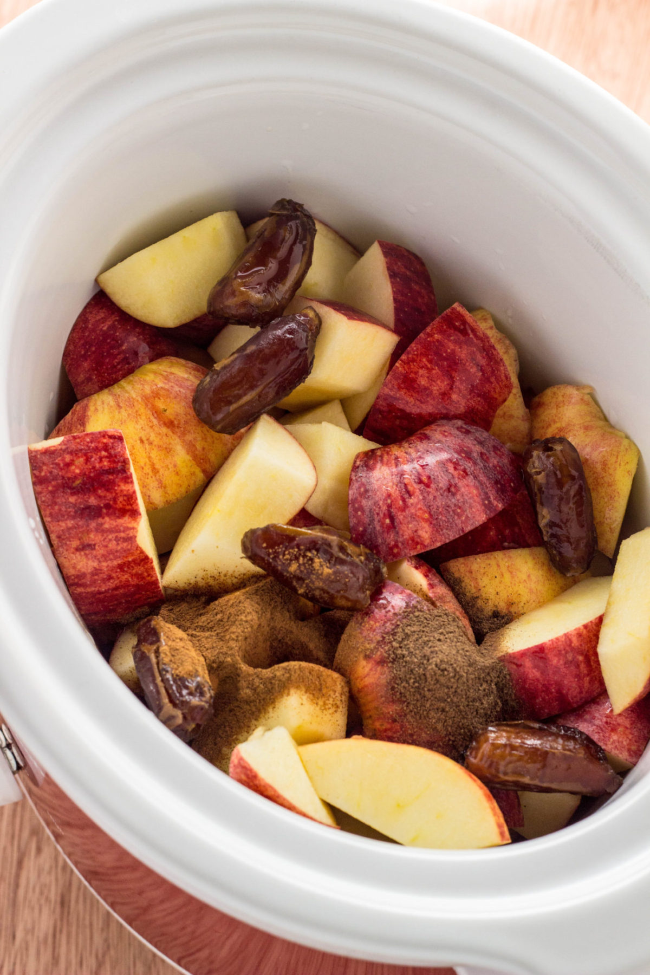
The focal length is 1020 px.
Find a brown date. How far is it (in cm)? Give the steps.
Position in the image: (541, 759)
Opposite edges: (469, 749), (621, 778)
Size in the image = sqrt((621 - 469)^2 + (778 - 749)^2) = 155 px
Actual size ≈ 4.1 cm
Distance = focal length * actual size / size in the image = 1020 * 4.1 / 155 = 27.0 cm
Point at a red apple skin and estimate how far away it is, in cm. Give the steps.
Position in the image: (95, 524)
Opposite edges: (69, 436), (122, 617)
Size in the image = sqrt((122 - 69)^2 + (617 - 436)^2) = 189 px
Actual size ≈ 5.1 cm
Distance = focal length * actual size / size in the image = 1020 * 5.1 / 189 = 27.5 cm
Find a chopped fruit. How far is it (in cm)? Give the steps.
Position in the image: (405, 793)
Opposite edges: (298, 750), (509, 833)
Size in the image = sqrt((509 - 298)^2 + (833 - 750)^2) = 227 px
Actual size ≈ 5.8 cm
Distance = focal length * actual size / size in the image = 1020 * 5.8 / 227 = 26.1 cm
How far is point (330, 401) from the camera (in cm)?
33.3
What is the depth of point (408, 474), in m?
0.300
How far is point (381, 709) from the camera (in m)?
0.282
